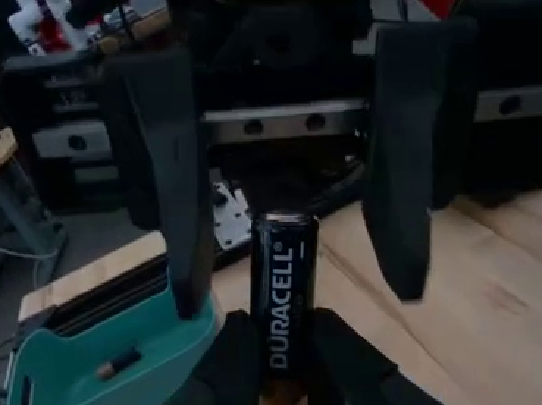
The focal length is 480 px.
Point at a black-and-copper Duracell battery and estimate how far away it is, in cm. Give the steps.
Position in the image: (282, 229)
Opposite edges: (254, 323), (310, 326)
Size in the image = sqrt((310 - 254)**2 + (326 - 323)**2) = 56 px
Real size ~ 1.1 cm
Depth = focal length * real size / size in the image = 480 * 1.1 / 56 = 9.4 cm
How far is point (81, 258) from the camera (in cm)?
269.2
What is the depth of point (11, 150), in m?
2.265
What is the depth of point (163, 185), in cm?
11.4
